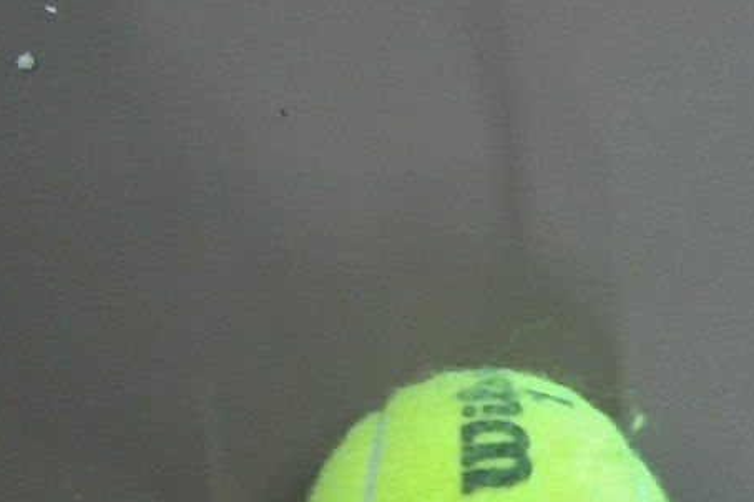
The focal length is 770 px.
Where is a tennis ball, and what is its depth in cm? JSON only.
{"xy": [482, 462], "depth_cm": 12.2}
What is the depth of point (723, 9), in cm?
17.4
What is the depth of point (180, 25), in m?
0.174
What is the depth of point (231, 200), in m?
0.173
